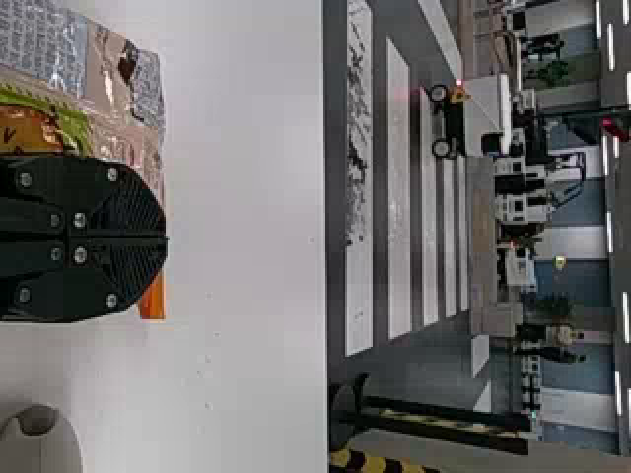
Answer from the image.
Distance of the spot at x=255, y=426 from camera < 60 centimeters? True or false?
true

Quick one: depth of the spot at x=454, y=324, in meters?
approximately 5.101 meters

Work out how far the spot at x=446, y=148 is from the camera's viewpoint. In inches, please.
approximately 171.7 inches

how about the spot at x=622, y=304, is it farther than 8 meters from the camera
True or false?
true

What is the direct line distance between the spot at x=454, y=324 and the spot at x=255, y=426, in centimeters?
approximately 506.5 centimeters

